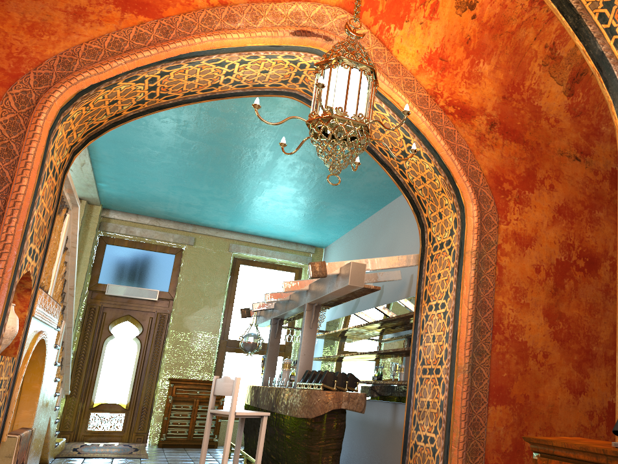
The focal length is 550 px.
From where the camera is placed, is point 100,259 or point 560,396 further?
point 100,259

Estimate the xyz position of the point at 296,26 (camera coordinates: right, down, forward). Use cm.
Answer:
(-11, -184, 530)

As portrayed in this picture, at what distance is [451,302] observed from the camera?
546cm

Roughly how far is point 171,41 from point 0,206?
175 centimetres

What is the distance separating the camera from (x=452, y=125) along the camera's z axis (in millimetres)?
5639

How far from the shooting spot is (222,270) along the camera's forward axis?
1260cm

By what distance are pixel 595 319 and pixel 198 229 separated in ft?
29.2

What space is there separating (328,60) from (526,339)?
333cm

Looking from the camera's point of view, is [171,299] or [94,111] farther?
[171,299]

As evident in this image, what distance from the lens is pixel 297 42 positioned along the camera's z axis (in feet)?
17.6

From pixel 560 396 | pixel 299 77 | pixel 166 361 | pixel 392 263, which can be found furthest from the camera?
pixel 166 361

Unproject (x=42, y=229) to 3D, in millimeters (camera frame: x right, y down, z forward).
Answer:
(-2080, 0, 5155)

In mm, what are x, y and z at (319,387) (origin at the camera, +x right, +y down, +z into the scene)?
(137, 1728, 6224)

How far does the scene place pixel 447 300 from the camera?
5556mm

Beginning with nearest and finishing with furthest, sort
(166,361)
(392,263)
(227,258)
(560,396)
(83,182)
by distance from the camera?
(560,396), (392,263), (83,182), (166,361), (227,258)

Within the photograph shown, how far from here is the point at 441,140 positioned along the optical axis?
216 inches

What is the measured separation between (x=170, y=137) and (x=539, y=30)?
5.04 m

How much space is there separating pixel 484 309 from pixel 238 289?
811 cm

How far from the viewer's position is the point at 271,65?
227 inches

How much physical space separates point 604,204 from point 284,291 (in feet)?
13.6

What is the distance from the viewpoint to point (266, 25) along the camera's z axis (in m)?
5.26

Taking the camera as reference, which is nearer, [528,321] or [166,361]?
[528,321]

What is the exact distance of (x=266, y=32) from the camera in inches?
205
